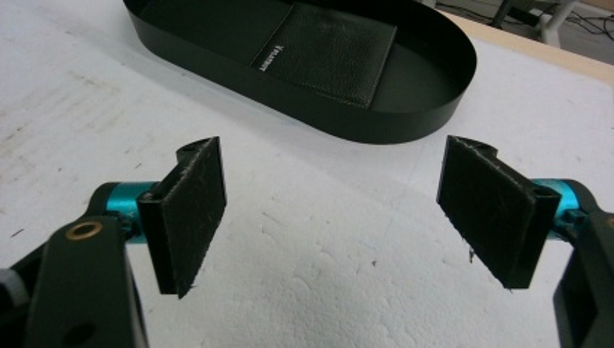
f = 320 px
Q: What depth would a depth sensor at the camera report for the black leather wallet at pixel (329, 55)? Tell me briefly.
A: Around 9.6 inches.
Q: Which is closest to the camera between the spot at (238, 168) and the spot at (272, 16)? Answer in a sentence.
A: That's the spot at (238, 168).
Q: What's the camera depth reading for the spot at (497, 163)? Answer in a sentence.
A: The depth is 3.5 inches.
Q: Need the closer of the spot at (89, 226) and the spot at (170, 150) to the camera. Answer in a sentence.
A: The closer one is the spot at (89, 226).
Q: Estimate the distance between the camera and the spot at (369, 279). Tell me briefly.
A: Depth: 6.3 inches.
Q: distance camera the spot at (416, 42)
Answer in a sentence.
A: It's about 10.9 inches away.
